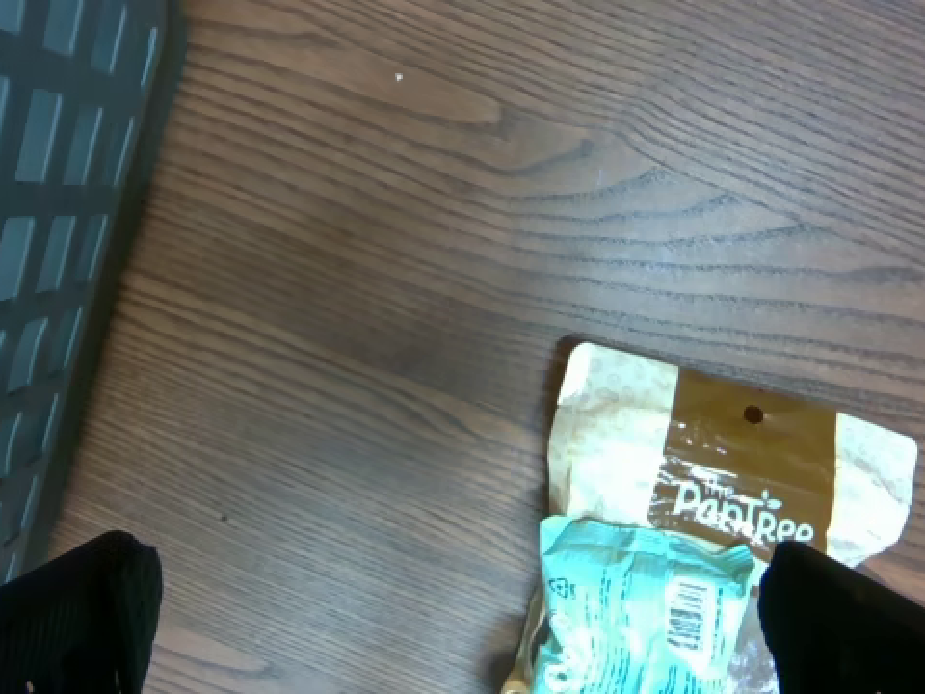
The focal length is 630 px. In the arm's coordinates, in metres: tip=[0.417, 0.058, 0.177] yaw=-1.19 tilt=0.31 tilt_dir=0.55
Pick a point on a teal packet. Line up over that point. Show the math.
Teal packet: pixel (648, 594)
Spot straight below the gripper: (471, 363)
Error right in the picture ≈ 0.069 m
Error up in the picture ≈ -0.079 m
Picture right, in the arm's axes = (cos(yaw), sin(yaw)) = (cos(-1.19), sin(-1.19)) = (0.372, -0.928)
Picture up, in the arm's axes = (-sin(yaw), cos(yaw)) = (0.928, 0.372)
Move = error right × picture right + error up × picture up = 0.069 × (0.372, -0.928) + (-0.079) × (0.928, 0.372) = (-0.048, -0.093) m
Goal = tip + move = (0.417, 0.058) + (-0.048, -0.093) = (0.369, -0.035) m
Distance to move = √((-0.048)² + (-0.093)²) = 0.105 m
Lined up to begin with (within 0.02 m)? 0.105 ≥ 0.02, so no
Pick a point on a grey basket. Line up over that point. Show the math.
Grey basket: pixel (0, 95)
Spot straight below the gripper: (471, 363)
Error right in the picture ≈ -0.113 m
Error up in the picture ≈ 0.084 m
Picture right, in the arm's axes = (cos(yaw), sin(yaw)) = (cos(-1.19), sin(-1.19)) = (0.372, -0.928)
Picture up, in the arm's axes = (-sin(yaw), cos(yaw)) = (0.928, 0.372)
Move = error right × picture right + error up × picture up = -0.113 × (0.372, -0.928) + 0.084 × (0.928, 0.372) = (0.036, 0.136) m
Goal = tip + move = (0.417, 0.058) + (0.036, 0.136) = (0.453, 0.194) m
Distance to move = √(0.036² + 0.136²) = 0.141 m
Lined up to begin with (within 0.02 m)? 0.141 ≥ 0.02, so no
